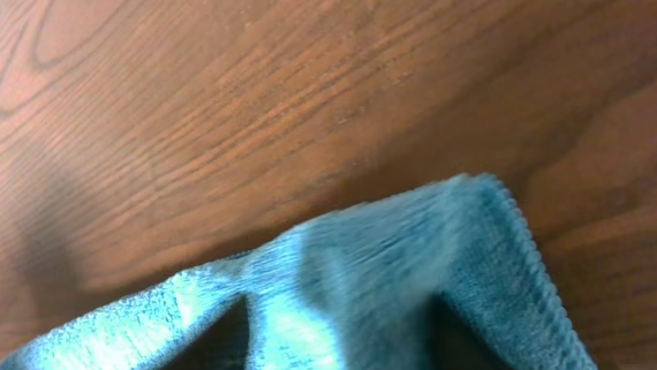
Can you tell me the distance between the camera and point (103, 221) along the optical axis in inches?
9.14

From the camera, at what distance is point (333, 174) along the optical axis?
14.4cm

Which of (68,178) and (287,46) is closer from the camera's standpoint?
(287,46)

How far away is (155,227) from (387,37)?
155 millimetres

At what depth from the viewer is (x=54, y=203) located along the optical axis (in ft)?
0.88

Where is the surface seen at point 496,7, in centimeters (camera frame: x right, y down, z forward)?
(5.2, -5.5, 11.4)

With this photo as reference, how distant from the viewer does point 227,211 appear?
0.570 feet

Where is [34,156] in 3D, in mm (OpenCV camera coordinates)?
(-228, -22, 292)

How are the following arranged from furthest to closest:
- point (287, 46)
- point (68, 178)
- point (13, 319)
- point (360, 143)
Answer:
point (13, 319)
point (68, 178)
point (287, 46)
point (360, 143)

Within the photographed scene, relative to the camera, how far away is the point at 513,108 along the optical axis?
0.11 metres

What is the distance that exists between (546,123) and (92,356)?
0.23 meters

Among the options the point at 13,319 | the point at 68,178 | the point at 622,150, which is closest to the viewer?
the point at 622,150

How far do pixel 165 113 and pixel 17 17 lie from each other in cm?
24.2

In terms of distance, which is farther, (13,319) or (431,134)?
(13,319)

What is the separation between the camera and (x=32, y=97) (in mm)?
299

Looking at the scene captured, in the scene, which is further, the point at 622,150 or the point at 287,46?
the point at 287,46

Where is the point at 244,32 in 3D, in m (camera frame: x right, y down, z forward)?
(-0.039, -0.071, 0.174)

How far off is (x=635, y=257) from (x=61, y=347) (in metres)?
0.26

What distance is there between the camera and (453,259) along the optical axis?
0.340 ft

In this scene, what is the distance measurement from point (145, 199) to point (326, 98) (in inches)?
4.95

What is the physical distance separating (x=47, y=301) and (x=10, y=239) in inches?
3.24

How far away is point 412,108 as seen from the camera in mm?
128

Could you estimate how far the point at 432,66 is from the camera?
0.12m
